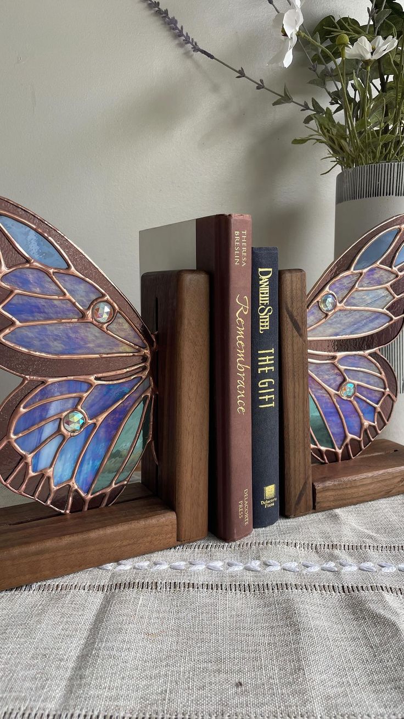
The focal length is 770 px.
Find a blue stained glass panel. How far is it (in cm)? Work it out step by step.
Pixel: (66, 339)
Edges: (6, 336), (132, 348)
Apparent size = √((132 − 6)² + (348 − 336)²) = 127 px
True size ≈ 8.1 cm
Distance from the camera = focal length × true size ÷ apparent size = 770 × 8.1 ÷ 127 = 49.1 cm
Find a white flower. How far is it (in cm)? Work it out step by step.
Pixel: (287, 34)
Edges: (280, 64), (295, 0)
Apparent size = √((295 − 280)² + (64 − 0)²) = 66 px
True size ≈ 5.1 cm
Distance from the camera = focal length × true size ÷ apparent size = 770 × 5.1 ÷ 66 = 59.5 cm
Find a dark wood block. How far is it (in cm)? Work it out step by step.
Pixel: (180, 394)
Edges: (175, 272), (184, 539)
Apparent size = √((184 − 175)² + (539 − 272)²) = 267 px
True size ≈ 17.7 cm
Distance from the camera = focal length × true size ÷ apparent size = 770 × 17.7 ÷ 267 = 51.0 cm
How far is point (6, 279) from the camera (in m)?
0.463
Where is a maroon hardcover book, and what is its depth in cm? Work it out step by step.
Pixel: (230, 370)
Edges: (228, 215), (230, 540)
Apparent size = √((230 − 228)² + (540 − 215)²) = 325 px
True size ≈ 21.6 cm
Distance from the camera = focal length × true size ÷ apparent size = 770 × 21.6 ÷ 325 = 51.2 cm
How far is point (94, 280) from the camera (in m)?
0.493
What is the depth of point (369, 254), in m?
0.574
